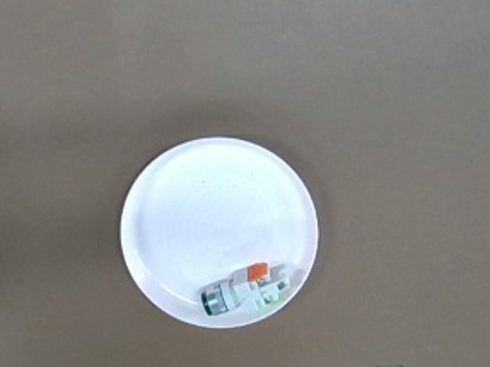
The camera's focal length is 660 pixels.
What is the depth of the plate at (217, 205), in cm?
62.3
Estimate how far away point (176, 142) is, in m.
0.624
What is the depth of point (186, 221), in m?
0.631
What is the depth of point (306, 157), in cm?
62.0
